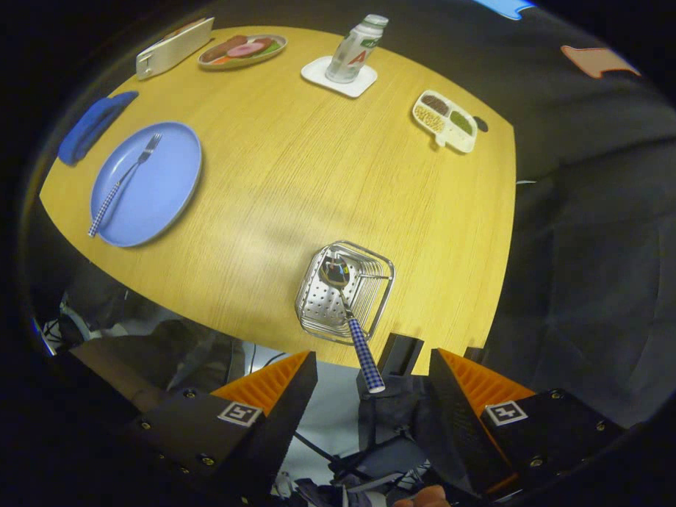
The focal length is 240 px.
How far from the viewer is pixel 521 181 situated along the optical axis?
1.995ft

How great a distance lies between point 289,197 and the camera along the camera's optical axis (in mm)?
324

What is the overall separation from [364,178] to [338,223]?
0.090 metres

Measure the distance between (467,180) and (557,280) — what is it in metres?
0.401

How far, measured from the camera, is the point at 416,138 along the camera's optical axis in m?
0.371

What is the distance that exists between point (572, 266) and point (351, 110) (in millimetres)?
654

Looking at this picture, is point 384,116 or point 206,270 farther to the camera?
point 384,116

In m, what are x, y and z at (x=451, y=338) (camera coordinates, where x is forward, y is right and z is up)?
(0.357, 0.191, -0.169)

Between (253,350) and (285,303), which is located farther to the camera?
(253,350)

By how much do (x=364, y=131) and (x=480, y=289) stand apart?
1.238 feet

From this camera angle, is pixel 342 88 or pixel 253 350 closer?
pixel 342 88

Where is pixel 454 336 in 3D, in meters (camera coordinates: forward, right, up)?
(0.358, 0.197, -0.167)

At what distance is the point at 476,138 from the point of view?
40.3cm

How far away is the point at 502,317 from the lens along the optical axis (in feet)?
1.800

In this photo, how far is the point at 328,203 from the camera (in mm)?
334

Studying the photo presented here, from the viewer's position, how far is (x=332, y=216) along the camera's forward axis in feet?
1.098

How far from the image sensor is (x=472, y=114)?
1.349 feet
